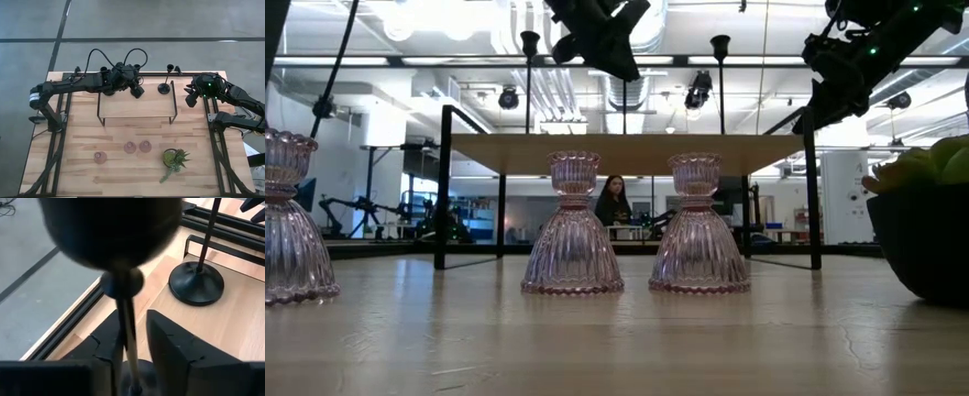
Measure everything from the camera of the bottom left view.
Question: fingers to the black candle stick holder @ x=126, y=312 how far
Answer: 3.1 cm

